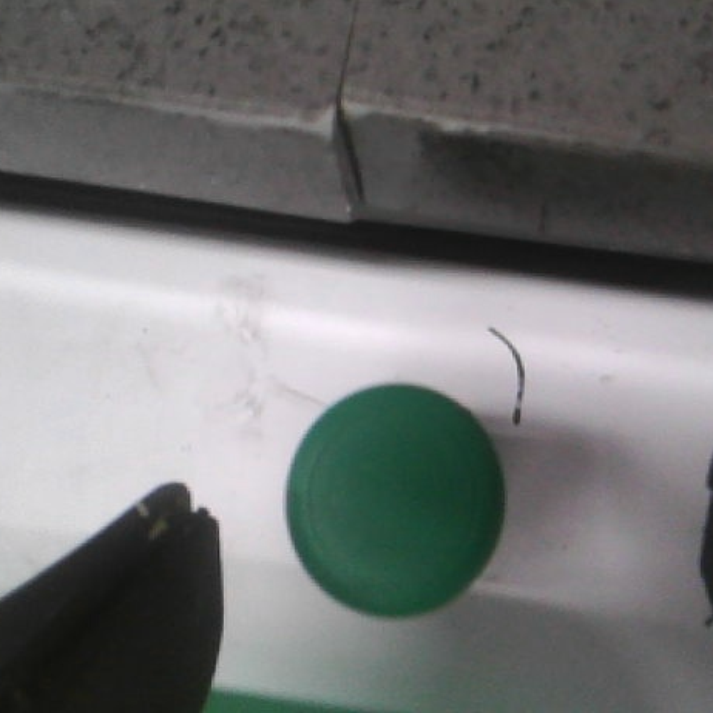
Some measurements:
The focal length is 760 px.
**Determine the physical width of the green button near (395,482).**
About 3.8 cm, judging by the image.

